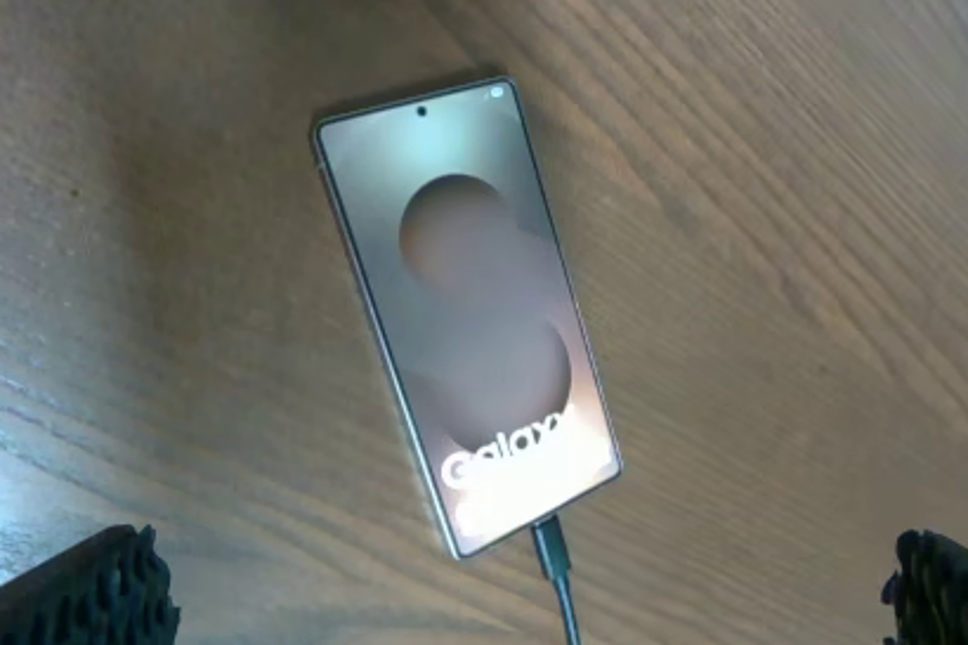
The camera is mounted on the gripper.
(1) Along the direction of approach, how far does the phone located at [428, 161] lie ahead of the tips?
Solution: 19.0 centimetres
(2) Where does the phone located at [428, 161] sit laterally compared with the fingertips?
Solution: left by 3.9 centimetres
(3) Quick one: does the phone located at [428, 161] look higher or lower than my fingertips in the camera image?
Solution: higher
